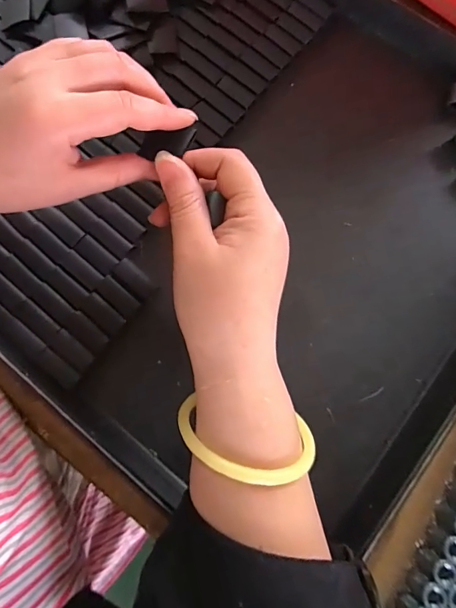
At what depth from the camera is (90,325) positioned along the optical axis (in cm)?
28.2

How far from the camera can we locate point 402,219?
324 millimetres

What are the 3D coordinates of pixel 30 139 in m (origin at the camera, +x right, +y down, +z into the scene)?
(-0.095, -0.080, 0.181)

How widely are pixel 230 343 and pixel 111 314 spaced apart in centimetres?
11.5

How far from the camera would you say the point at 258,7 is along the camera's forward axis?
1.025 feet

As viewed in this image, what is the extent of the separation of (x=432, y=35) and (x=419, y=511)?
345 mm

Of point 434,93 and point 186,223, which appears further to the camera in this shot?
point 434,93

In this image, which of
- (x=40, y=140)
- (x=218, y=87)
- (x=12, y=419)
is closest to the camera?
(x=40, y=140)

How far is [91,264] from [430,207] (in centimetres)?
25.8

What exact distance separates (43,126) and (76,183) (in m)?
0.04

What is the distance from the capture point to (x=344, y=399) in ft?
1.02

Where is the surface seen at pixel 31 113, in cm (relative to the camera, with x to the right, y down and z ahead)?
(-9.2, -8.9, 17.4)

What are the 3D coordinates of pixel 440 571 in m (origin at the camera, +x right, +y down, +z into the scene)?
(0.120, 0.150, 0.284)

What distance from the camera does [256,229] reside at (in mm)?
203

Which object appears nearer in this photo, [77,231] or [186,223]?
[186,223]

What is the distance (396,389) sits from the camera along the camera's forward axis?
313 mm

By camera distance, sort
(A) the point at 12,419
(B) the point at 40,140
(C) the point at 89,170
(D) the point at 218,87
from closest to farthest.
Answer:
1. (B) the point at 40,140
2. (C) the point at 89,170
3. (A) the point at 12,419
4. (D) the point at 218,87

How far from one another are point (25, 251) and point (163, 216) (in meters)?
0.12

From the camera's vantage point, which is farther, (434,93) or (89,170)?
(434,93)

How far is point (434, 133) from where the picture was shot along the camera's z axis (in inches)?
13.12

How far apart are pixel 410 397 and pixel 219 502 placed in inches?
6.46

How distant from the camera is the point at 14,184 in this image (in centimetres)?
19.8

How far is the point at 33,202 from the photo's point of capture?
0.21m
